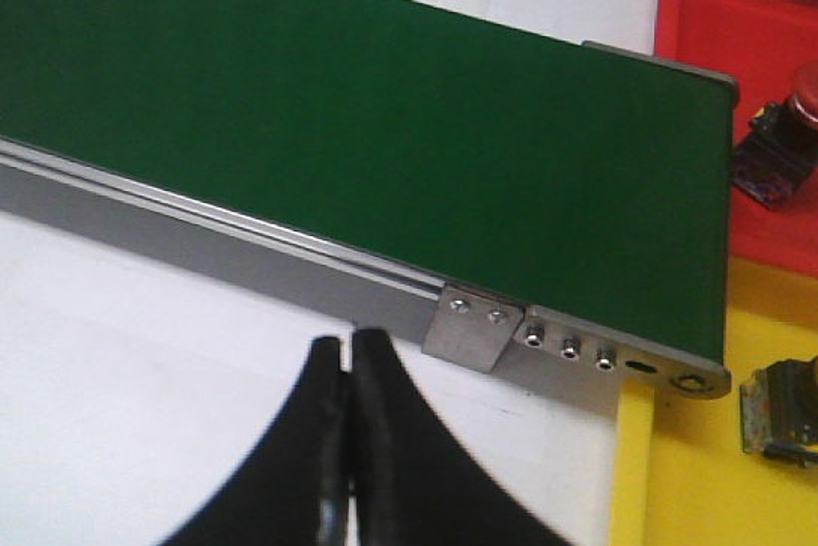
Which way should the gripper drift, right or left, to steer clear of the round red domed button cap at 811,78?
left
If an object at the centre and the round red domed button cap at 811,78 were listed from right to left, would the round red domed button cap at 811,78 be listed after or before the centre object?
before
